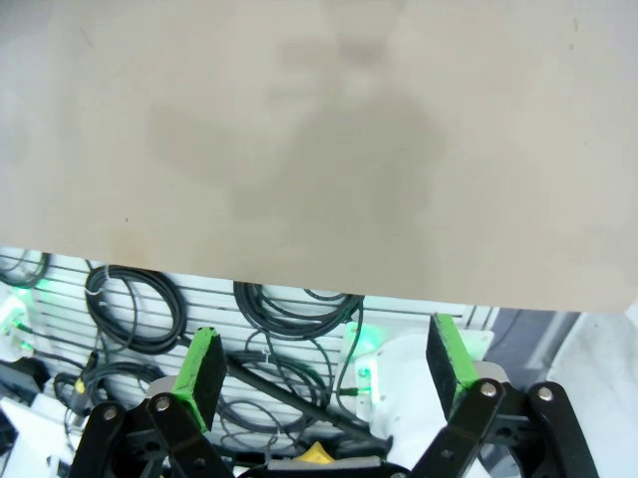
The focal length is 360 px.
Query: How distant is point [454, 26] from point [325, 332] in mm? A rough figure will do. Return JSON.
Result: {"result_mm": 428}
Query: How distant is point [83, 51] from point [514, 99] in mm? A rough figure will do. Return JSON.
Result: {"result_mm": 367}
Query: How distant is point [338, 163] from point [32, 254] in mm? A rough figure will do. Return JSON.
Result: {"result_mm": 567}
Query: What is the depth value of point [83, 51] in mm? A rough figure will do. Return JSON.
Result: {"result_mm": 231}
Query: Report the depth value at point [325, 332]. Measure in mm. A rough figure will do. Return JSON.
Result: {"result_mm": 524}
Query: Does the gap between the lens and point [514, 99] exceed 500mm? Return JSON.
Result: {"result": false}
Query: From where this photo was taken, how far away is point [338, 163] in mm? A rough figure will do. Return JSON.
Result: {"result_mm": 279}
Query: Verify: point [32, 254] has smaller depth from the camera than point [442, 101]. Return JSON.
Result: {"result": false}
